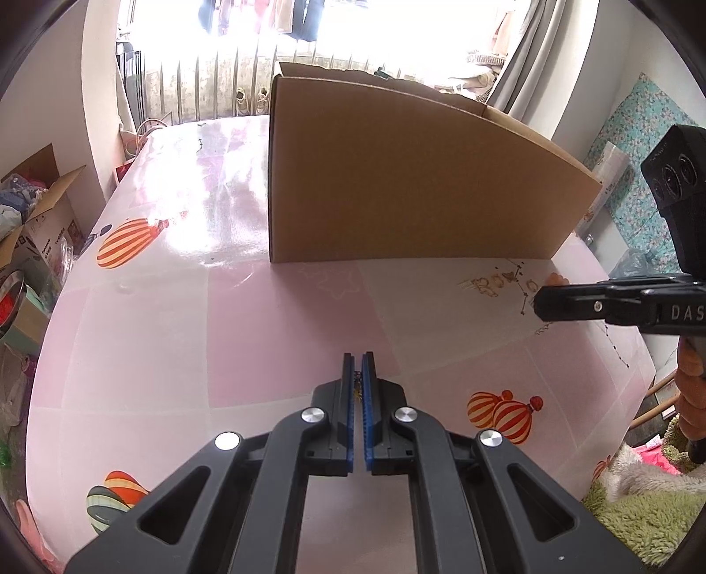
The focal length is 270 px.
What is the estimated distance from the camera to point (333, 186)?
12.8cm

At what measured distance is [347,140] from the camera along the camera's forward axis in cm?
10.9

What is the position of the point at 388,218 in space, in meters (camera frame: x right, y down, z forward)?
(0.021, -0.046, 0.154)

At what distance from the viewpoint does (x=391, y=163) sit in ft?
0.404

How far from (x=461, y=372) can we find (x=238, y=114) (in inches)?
88.81

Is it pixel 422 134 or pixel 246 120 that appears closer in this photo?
pixel 422 134

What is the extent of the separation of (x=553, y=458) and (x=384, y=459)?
128mm

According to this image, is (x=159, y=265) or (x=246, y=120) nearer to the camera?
(x=159, y=265)

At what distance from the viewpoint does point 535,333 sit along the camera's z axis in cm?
16.8

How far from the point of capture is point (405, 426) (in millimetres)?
74

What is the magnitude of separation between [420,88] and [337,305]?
294mm

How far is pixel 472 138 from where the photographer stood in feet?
0.379

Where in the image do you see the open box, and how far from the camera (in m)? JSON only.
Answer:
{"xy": [419, 177], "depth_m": 0.133}

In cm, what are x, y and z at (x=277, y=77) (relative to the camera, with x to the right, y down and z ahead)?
(-3.0, -8.8, 7.9)

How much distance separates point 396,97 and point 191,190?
201 mm

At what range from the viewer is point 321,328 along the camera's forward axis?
14.1cm

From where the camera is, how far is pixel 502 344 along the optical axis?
156 mm

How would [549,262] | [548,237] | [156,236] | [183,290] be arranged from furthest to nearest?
1. [549,262]
2. [548,237]
3. [156,236]
4. [183,290]
